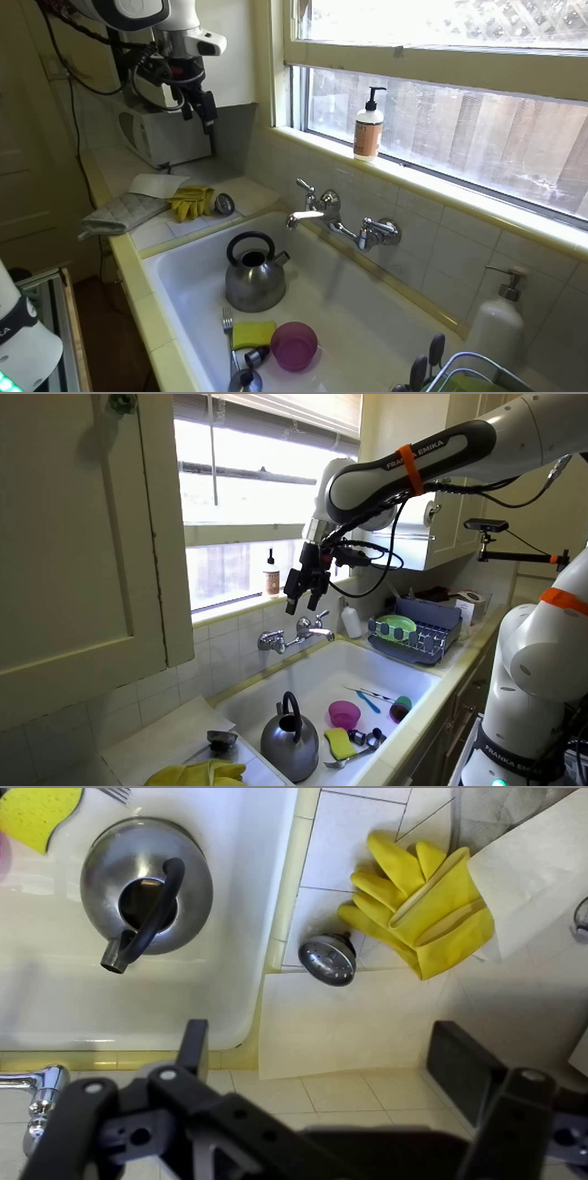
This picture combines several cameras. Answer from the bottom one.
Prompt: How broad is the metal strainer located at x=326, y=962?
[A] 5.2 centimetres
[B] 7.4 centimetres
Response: B

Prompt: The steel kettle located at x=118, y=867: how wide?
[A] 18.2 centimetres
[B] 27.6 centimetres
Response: A

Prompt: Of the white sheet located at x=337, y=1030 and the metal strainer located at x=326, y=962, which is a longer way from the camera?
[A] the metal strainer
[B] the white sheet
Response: B

